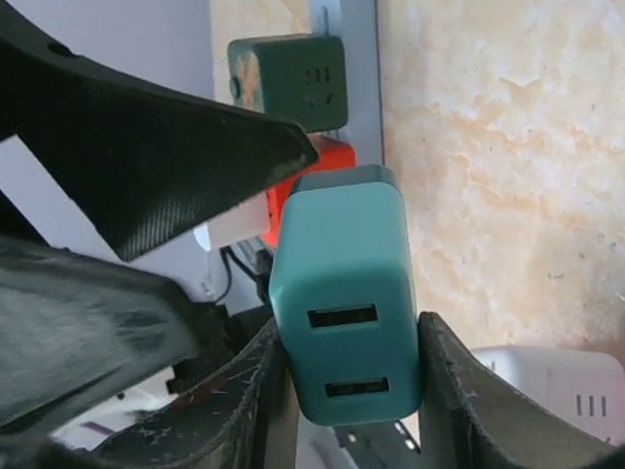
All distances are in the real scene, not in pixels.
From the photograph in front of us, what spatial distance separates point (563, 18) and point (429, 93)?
10.6cm

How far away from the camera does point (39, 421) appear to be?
0.107 m

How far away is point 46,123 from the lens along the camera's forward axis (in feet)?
0.587

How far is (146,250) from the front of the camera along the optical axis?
0.193 m

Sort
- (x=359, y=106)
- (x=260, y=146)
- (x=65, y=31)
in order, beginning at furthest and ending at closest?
(x=65, y=31)
(x=359, y=106)
(x=260, y=146)

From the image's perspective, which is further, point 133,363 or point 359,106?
point 359,106

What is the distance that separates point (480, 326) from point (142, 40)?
1.771ft

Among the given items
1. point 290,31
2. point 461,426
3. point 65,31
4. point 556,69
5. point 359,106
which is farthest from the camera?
point 65,31

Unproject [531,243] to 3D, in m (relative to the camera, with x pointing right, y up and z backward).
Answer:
(0.113, -0.005, -0.297)

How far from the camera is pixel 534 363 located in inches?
8.28

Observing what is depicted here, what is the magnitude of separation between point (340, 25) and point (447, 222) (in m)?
0.137

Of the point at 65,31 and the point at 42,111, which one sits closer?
the point at 42,111

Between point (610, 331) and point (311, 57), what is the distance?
225 mm

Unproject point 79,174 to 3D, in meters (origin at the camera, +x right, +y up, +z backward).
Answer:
(-0.068, 0.018, -0.185)

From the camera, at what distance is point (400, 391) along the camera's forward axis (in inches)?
4.67

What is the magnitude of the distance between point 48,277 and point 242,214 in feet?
0.923

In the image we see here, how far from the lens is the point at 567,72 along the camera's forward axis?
0.251 metres

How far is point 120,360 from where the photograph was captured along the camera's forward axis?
0.327 feet

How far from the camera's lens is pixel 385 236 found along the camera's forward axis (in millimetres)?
112

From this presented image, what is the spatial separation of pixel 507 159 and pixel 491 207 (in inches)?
1.23

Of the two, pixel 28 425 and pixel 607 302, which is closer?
pixel 28 425

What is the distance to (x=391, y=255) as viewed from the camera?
107 millimetres

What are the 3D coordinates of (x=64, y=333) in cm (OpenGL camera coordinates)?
(-3.8, -1.5, -9.8)
